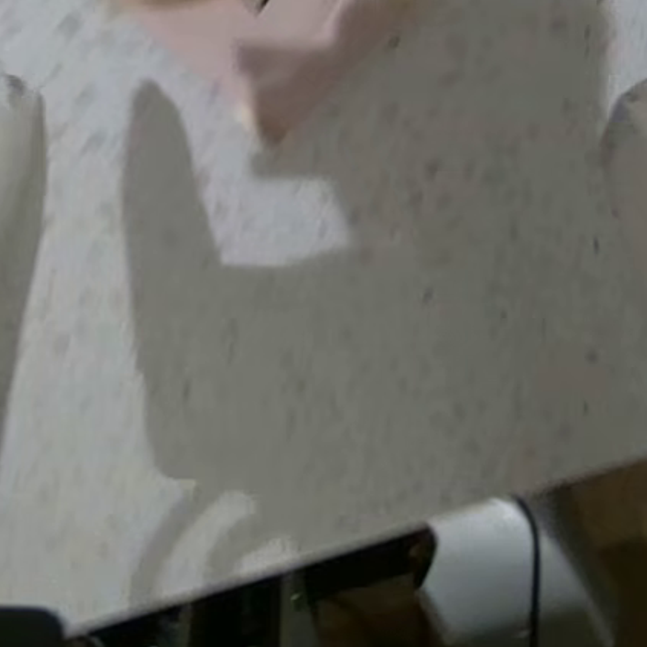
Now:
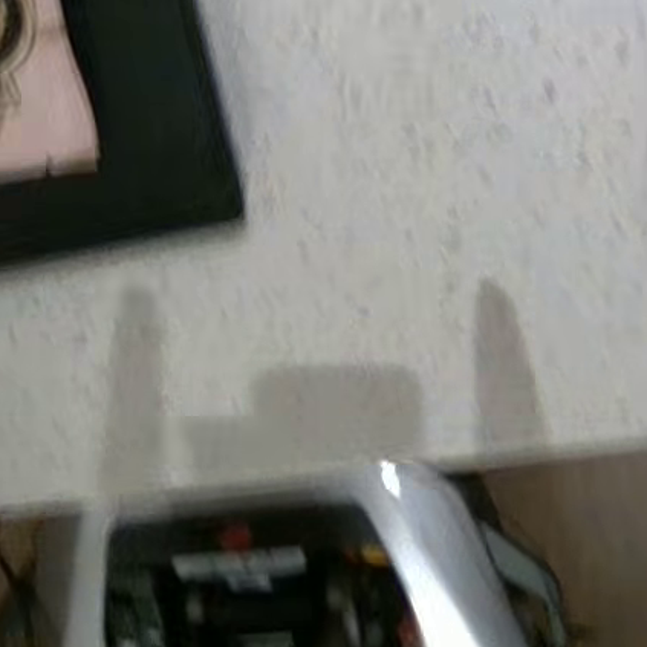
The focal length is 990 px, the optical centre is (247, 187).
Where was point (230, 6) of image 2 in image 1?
out of view
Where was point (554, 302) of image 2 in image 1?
[74, 469]
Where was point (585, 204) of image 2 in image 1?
[58, 371]
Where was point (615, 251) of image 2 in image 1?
[112, 410]
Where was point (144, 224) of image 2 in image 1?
out of view
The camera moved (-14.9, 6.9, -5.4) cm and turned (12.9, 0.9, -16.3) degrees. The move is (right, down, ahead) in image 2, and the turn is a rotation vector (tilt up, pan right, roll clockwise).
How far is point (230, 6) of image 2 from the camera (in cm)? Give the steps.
In image 1: out of view, so can't triangulate
Estimated depth ≈ 26.8 cm
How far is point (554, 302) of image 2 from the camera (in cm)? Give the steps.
In image 1: (74, 469)
Lens distortion: small
Without the rotation = (74, 469) rotated by (-12.9, -0.9, 16.3) degrees = (-71, 658)
Parallax in x = -71 − 554 = -625 px
Pixels from centre = -71 − 247 = -318 px
Depth = (focal length × move right − pixels from centre × move ahead) / parallax = (990 × (-14.9) − (-318) × (-5.4)) / (-625) = (-14751 − 1717.2) / (-625) = -16468.2 / (-625) = 26.3 cm
